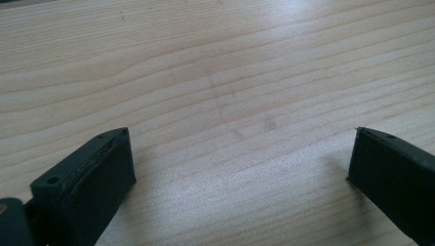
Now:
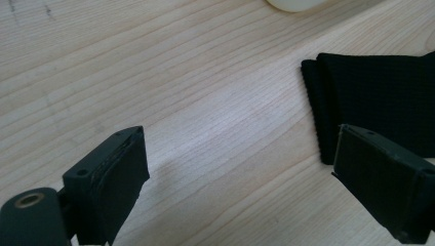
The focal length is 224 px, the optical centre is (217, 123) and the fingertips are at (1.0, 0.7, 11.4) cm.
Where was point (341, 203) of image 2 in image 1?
out of view
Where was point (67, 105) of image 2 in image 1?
[232, 89]
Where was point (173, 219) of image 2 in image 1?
out of view
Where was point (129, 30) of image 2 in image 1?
[302, 23]
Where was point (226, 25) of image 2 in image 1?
[421, 33]
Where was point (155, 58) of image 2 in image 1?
[334, 57]
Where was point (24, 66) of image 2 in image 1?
[189, 42]
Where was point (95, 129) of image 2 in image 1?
[265, 125]
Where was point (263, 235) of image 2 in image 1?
out of view
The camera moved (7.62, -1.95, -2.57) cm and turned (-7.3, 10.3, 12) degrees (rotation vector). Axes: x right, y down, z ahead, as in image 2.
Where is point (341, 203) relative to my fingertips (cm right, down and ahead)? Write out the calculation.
In image 1: out of view, so can't triangulate
Depth ≈ 13.2 cm
Right of the camera = (x − centre x) × depth ÷ focal length = (341 − 217) × 13.2 ÷ 224 = 7.3 cm
Down from the camera = (y − centre y) × depth ÷ focal length = (203 − 123) × 13.2 ÷ 224 = 4.7 cm
From the fingertips = (right, down, depth) − fingertips = (7.3, 4.7, 13.2) − (1.0, 0.7, 11.4) = (6.3, 4.0, 1.8) cm
Between the fingers? no
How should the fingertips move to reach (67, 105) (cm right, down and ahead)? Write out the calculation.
In image 1: (232, 89)
Lens distortion: small
Without the rotation = (232, 89) rotated by (7.3, -10.3, -12) degrees = (181, 61)
Parallax in x = 181 − 67 = 114 px
Pixels from centre = 181 − 217 = -36 px
Depth = (focal length × move right − pixels from centre × move ahead) ÷ parallax = (224 × 7.62 − (-36) × (-2.57)) ÷ 114 = (1706.88 − 92.52) ÷ 114 = 1614.36 ÷ 114 = 14.2 cm
Right of the camera ≈ -9.7 cm
Down from the camera ≈ -1.2 cm
From the fingertips = (right, down, depth) − fingertips = (-9.7, -1.2, 14.2) − (1.0, 0.7, 11.4) = (-10.7, -1.9, 2.8) cm
Between the fingers? no
